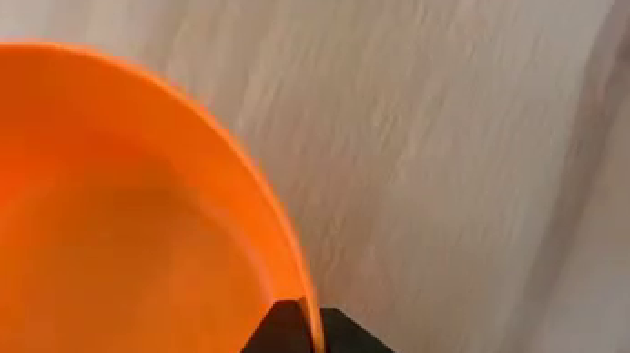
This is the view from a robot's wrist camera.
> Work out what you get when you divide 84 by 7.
12
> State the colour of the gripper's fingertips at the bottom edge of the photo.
The gripper's fingertips are black.
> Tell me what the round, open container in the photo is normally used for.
It is normally used for holding or serving food.
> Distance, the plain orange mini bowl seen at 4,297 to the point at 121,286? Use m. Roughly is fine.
0.03 m
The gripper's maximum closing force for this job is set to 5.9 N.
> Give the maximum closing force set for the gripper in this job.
5.9 N
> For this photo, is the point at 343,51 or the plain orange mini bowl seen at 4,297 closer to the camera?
the plain orange mini bowl seen at 4,297
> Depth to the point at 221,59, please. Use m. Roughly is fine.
0.32 m
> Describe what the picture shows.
A close-up view shows an orange bowl on a light wood-look surface, with dark gripper fingertips at its rim.
